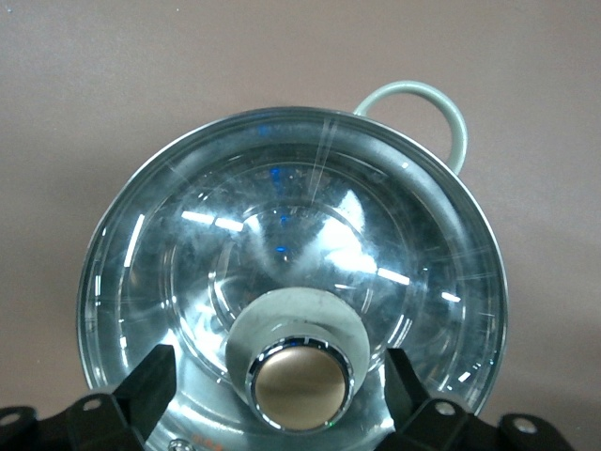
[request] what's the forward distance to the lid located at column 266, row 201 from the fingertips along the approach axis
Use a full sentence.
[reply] In the gripper's forward direction, the gap from the tips to the lid measures 4.3 inches.
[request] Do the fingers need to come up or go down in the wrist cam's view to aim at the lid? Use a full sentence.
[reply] In the wrist camera frame, the gripper points at the lid by going up.
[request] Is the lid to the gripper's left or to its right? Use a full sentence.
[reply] The lateral correction needed for the lid is to the left.
